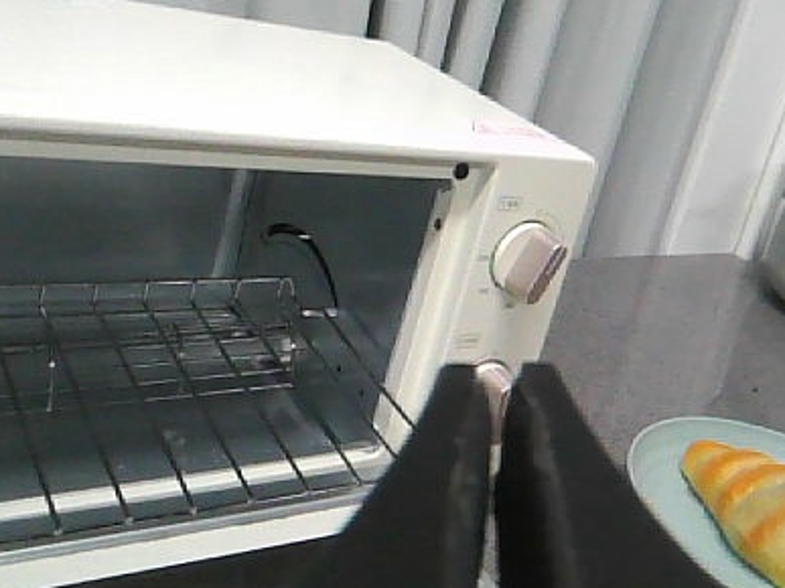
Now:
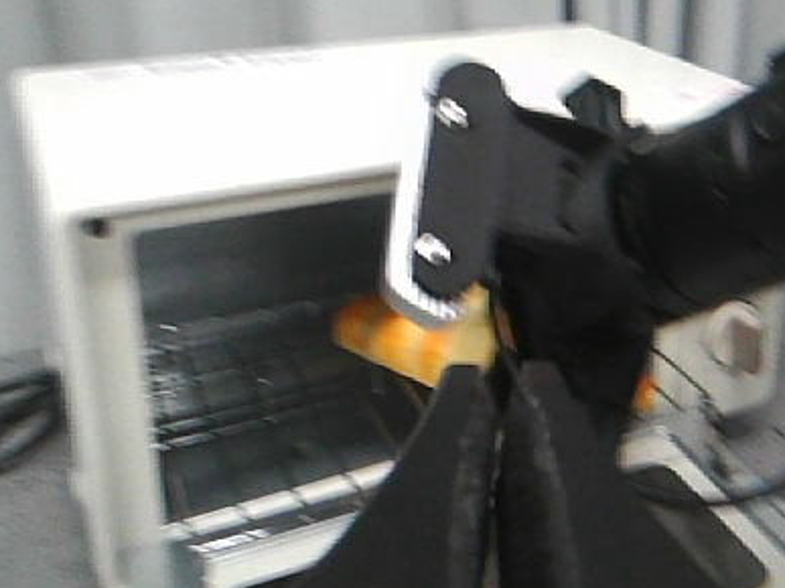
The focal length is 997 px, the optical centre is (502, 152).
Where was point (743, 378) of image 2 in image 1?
hidden
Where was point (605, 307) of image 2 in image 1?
moved
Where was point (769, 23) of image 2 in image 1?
[565, 92]
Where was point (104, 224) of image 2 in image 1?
out of view
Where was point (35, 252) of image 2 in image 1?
out of view
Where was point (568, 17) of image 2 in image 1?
[368, 37]
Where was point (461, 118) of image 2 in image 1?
moved
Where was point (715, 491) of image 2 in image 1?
hidden
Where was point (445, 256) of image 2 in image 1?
moved
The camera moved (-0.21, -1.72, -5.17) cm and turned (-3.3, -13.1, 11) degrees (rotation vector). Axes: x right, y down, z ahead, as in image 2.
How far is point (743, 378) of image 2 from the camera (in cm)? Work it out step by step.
Match in image 1: hidden, so can't triangulate
Estimated depth: about 55.5 cm
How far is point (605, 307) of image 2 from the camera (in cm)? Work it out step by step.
Match in image 1: it moved, so can't triangulate
Estimated depth: about 31.7 cm
